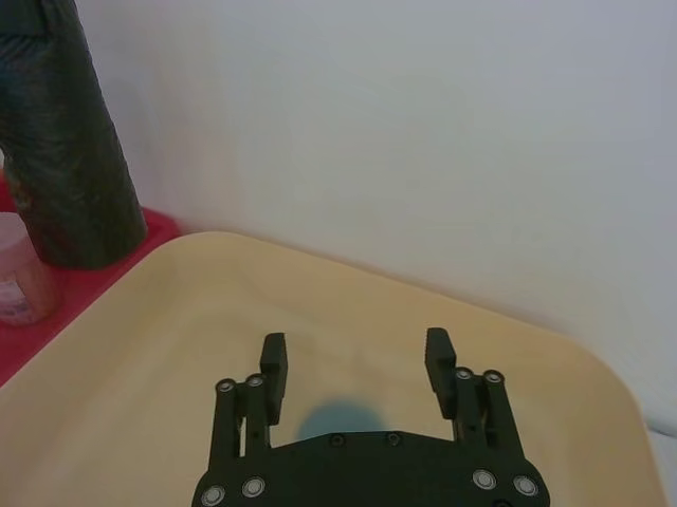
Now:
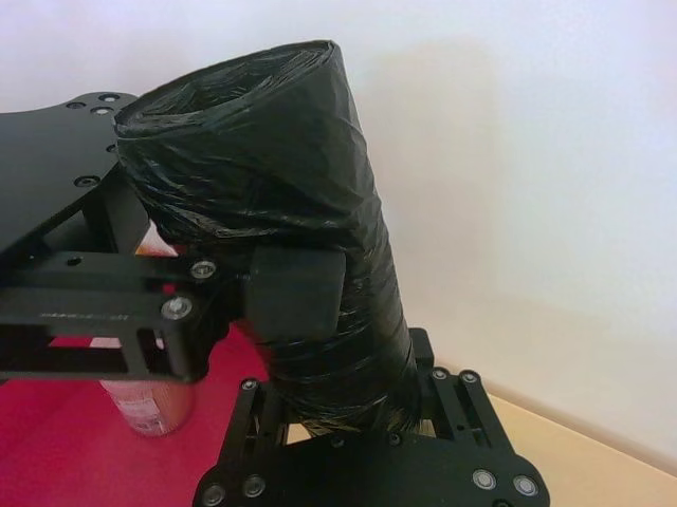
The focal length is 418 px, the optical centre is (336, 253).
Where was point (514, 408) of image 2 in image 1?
[319, 260]
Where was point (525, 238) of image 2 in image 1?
[298, 115]
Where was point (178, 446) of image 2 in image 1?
[50, 330]
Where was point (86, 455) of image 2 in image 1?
out of view
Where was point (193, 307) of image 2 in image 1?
on the gripper
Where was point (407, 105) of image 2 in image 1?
[201, 13]
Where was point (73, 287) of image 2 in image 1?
on the gripper
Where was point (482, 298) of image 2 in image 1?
[284, 172]
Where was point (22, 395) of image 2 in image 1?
out of view
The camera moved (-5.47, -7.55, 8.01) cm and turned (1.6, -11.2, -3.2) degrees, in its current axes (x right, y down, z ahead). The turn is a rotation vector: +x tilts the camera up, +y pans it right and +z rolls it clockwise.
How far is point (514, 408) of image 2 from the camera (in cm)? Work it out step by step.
In image 1: (319, 260)
Lens distortion: small
With the camera's turn undone = (319, 260) rotated by (-1.6, 11.2, 3.2) degrees = (401, 273)
Shift in y = 273 - 408 = -135 px
Pixels from centre = 273 - 253 = 20 px
Depth = (focal length * move down - pixels from centre * move ahead) / shift = (418 * (-7.55) - 20 * 8.01) / (-135) = (-3155.9 - 160.2) / (-135) = -3316.1 / (-135) = 24.6 cm
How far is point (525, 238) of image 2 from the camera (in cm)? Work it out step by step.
In image 1: (298, 115)
Lens distortion: small
With the camera's turn undone = (298, 115) rotated by (-1.6, 11.2, 3.2) degrees = (387, 128)
Shift in x = 387 - 525 = -138 px
Pixels from centre = 387 - 336 = 51 px
Depth = (focal length * move right - pixels from centre * move ahead) / shift = (418 * (-5.47) - 51 * 8.01) / (-138) = (-2286.46 - 408.51) / (-138) = -2694.97 / (-138) = 19.5 cm
